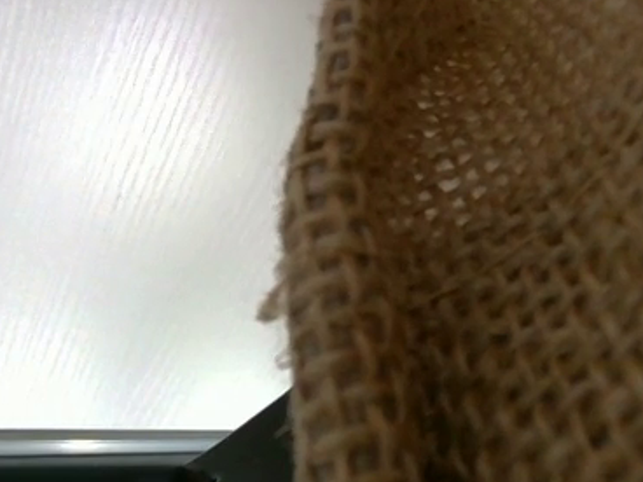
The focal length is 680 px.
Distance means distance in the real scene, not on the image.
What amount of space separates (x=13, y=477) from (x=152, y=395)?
1.071ft

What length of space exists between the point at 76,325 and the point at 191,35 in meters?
0.136

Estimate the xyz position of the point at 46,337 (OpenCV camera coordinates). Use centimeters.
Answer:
(-11.7, 4.2, 30.1)

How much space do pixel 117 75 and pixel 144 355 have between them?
0.459ft

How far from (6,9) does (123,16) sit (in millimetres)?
35

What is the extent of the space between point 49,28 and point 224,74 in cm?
6.2

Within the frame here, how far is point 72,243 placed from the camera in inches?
11.01

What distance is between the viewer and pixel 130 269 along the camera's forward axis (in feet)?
0.980

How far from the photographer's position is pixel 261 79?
0.272m

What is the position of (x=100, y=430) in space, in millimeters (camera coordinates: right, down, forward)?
(-110, 95, 348)

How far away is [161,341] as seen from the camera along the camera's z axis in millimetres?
330

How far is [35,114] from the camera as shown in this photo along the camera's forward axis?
24.5 cm

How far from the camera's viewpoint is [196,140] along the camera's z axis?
0.905 feet

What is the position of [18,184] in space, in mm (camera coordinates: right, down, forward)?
(-109, -20, 257)

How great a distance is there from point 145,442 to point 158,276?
112 millimetres

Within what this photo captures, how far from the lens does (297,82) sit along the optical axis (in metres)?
0.280

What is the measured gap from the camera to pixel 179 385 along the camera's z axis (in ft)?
1.155

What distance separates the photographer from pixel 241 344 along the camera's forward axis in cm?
35.4
